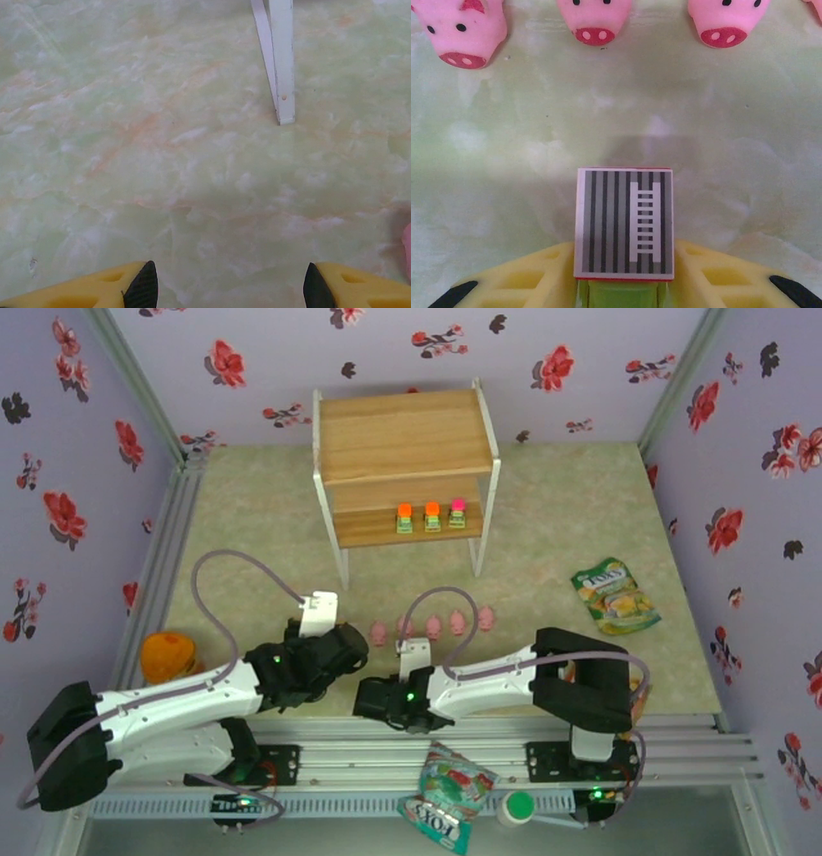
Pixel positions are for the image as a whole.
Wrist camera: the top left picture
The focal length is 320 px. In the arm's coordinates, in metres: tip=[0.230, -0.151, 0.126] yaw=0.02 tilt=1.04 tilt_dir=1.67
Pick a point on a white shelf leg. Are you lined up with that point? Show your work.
White shelf leg: pixel (281, 44)
Going straight down, the gripper lands at: (257, 302)
Gap right in the picture ≈ 0.022 m
Gap up in the picture ≈ 0.123 m
Picture right, in the arm's axes = (cos(yaw), sin(yaw)) = (cos(0.02), sin(0.02)) = (1.000, 0.020)
Picture up, in the arm's axes = (-sin(yaw), cos(yaw)) = (-0.020, 1.000)
Move = gap right × picture right + gap up × picture up = 0.022 × (1.000, 0.020) + 0.123 × (-0.020, 1.000) = (0.020, 0.123) m
Goal = tip + move = (0.230, -0.151) + (0.020, 0.123) = (0.250, -0.028) m
Distance to move = √(0.020² + 0.123²) = 0.125 m
Lined up (within 0.02 m)? 0.125 ≥ 0.02, so no
